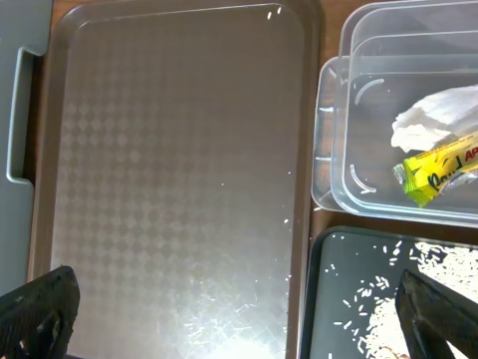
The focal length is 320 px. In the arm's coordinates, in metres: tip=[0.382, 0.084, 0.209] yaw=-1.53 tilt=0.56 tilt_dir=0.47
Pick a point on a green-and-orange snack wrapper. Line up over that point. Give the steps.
Green-and-orange snack wrapper: pixel (476, 155)
Spot straight below the gripper: (292, 233)
Gap right in the image: about 0.136 m
Gap up in the image: about 0.063 m
Image right, in the arm's axes = (cos(yaw), sin(yaw)) = (cos(-1.53), sin(-1.53)) = (0.041, -0.999)
Image up, in the arm's axes = (-sin(yaw), cos(yaw)) = (0.999, 0.041)
Move = gap right * image right + gap up * image up = 0.136 * (0.041, -0.999) + 0.063 * (0.999, 0.041) = (0.069, -0.133) m
Goal = tip + move = (0.382, 0.084) + (0.069, -0.133) = (0.451, -0.049) m
Distance to move = sqrt(0.069^2 + (-0.133)^2) = 0.150 m
Lined up to begin with (within 0.02 m)? 0.150 >= 0.02, so no
